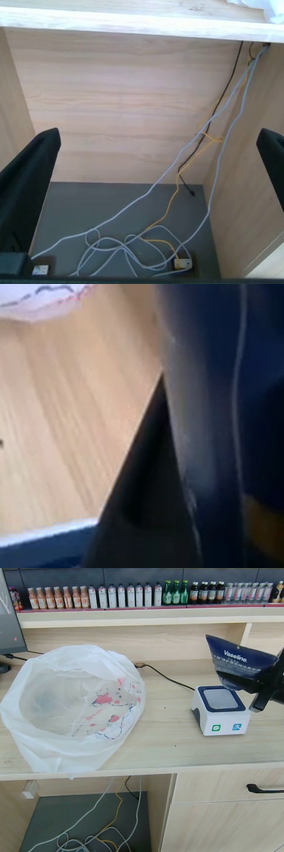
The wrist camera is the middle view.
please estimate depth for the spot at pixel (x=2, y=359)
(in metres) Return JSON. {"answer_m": 0.34}
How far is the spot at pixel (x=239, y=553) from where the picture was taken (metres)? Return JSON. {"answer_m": 0.07}
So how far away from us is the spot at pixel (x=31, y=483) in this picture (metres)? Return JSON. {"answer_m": 0.31}
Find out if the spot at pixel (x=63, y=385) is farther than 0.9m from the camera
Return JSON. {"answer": false}
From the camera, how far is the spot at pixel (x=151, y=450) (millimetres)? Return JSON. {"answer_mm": 93}
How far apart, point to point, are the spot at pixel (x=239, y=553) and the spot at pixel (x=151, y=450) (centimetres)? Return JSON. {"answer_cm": 3}
